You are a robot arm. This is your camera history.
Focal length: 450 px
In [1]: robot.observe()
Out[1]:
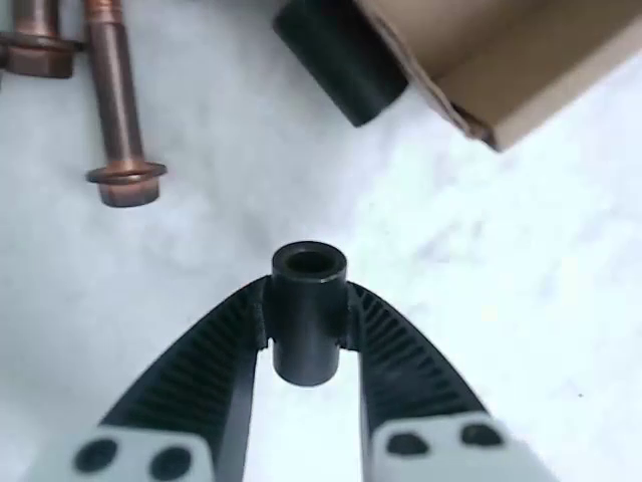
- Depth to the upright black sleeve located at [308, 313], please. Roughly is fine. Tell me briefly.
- Approximately 119 millimetres.
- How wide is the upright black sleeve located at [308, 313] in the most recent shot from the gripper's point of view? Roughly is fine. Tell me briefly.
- Looks like 23 millimetres.
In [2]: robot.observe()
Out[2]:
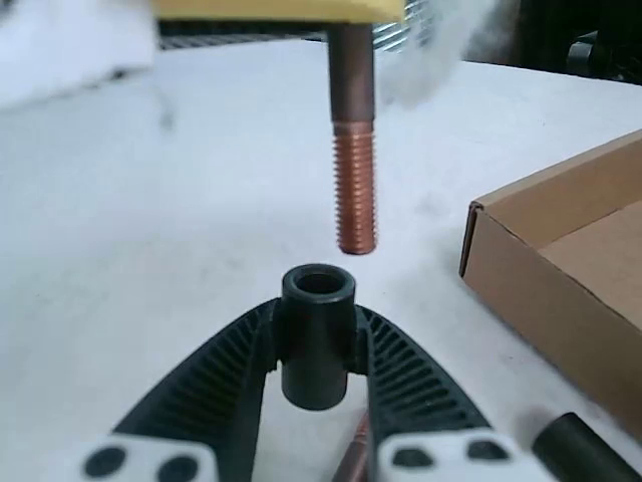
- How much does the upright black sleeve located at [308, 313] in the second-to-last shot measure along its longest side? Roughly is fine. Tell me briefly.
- Roughly 42 millimetres.
